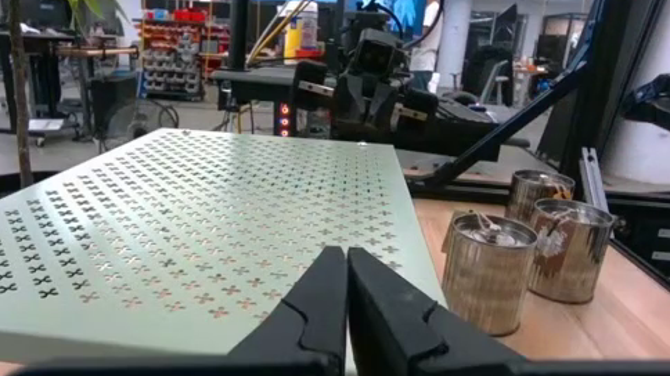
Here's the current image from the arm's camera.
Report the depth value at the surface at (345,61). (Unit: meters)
~0.593 meters
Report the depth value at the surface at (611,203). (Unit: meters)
~0.775 meters
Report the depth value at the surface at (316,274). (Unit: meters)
~0.088 meters
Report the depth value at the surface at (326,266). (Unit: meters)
~0.093 meters
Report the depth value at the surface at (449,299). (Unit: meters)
~0.450 meters
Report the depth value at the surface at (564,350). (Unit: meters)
~0.420 meters
